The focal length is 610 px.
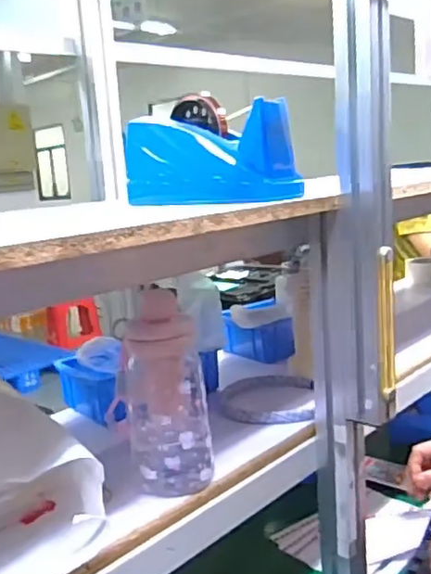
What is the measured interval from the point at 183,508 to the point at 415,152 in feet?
4.617

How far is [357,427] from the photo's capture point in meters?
0.696

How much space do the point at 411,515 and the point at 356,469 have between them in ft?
0.832

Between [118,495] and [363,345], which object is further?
[363,345]

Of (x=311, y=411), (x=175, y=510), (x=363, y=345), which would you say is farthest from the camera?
(x=311, y=411)

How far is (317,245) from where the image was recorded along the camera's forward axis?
67.0 cm

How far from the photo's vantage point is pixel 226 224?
51.8 cm

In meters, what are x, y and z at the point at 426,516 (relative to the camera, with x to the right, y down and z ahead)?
(0.292, 0.318, 0.875)

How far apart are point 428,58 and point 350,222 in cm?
126.8

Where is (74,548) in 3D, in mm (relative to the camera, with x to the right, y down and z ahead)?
(-114, 211, 495)

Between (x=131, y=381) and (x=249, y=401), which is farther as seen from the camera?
(x=249, y=401)

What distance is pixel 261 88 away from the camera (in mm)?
1667

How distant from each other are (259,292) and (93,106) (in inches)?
20.58

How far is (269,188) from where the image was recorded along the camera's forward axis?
1.984ft

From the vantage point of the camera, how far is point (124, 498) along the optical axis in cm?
59.5

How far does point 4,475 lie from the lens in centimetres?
47.6

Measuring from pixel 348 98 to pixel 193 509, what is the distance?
0.421 metres

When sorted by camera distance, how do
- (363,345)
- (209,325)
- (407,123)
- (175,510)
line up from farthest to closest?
1. (407,123)
2. (209,325)
3. (363,345)
4. (175,510)

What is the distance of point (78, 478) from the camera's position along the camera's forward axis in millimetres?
515

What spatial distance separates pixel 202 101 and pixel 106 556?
0.454 meters

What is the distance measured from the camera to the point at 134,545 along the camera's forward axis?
53.1 cm

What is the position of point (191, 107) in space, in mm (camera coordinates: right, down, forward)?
(-27, -198, 670)

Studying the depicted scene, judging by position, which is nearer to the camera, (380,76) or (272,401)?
(380,76)
